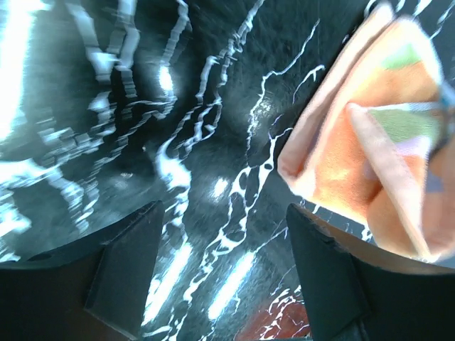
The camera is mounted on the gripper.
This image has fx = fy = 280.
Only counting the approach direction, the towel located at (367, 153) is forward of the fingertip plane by 35 millimetres.
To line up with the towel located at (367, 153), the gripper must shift right.
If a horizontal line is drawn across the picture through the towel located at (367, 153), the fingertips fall below it.
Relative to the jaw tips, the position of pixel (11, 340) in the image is lower.
